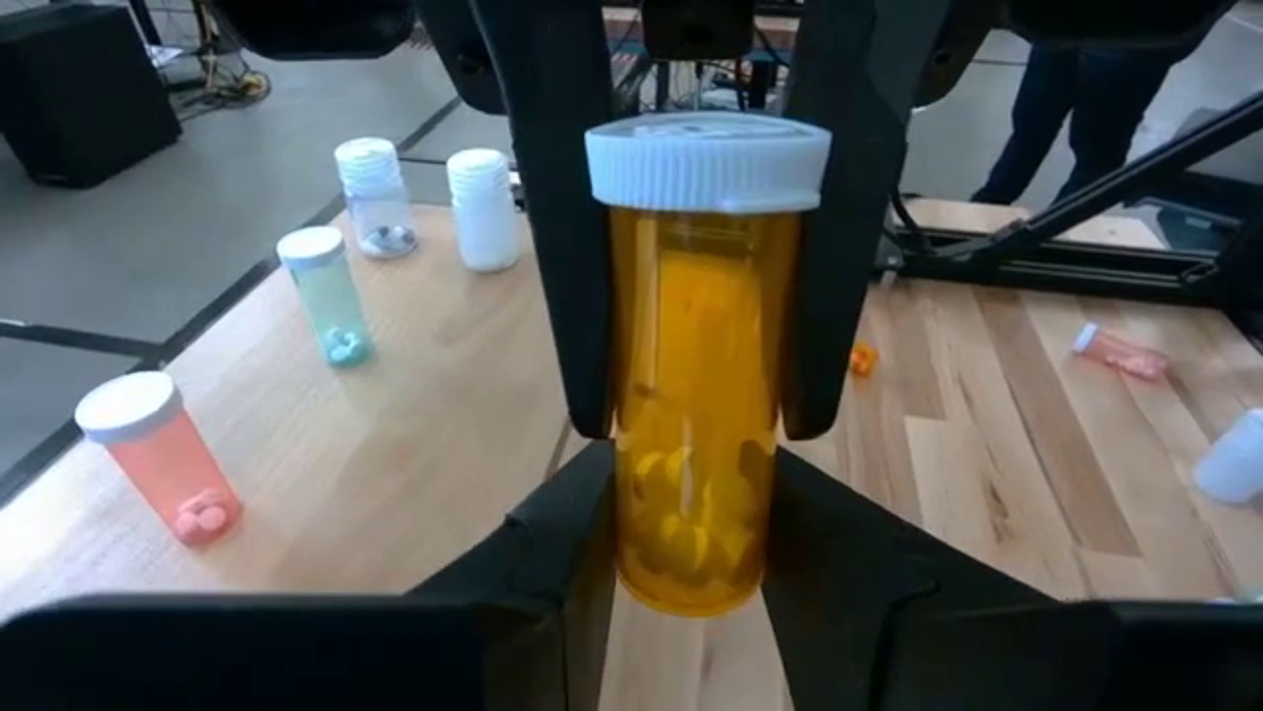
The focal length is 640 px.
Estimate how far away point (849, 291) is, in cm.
9.2
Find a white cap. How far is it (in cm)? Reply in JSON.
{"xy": [695, 160], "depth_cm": 6.8}
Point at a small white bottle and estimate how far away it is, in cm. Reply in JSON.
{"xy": [484, 210], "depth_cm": 35.0}
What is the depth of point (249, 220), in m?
2.41
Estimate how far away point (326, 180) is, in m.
2.69
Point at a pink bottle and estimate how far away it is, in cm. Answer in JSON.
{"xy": [129, 415], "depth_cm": 19.1}
